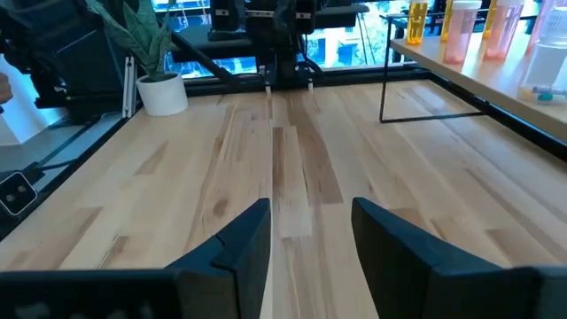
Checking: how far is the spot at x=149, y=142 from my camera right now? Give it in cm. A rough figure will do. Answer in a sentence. From the viewpoint of this photo, the spot at x=149, y=142 is 53 centimetres away.
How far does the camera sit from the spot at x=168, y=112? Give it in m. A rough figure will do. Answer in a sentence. In this image, the depth of the spot at x=168, y=112 is roughly 0.63 metres.
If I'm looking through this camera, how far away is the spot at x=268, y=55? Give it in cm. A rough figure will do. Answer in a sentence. From the viewpoint of this photo, the spot at x=268, y=55 is 80 centimetres away.
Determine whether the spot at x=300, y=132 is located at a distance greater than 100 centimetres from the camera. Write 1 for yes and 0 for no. 0
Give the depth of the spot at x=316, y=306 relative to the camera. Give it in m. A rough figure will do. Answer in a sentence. The range from the camera to the spot at x=316, y=306 is 0.24 metres.
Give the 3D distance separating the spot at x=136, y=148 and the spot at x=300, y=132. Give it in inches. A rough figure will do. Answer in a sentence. The spot at x=300, y=132 lies at a distance from the spot at x=136, y=148 of about 12 inches.
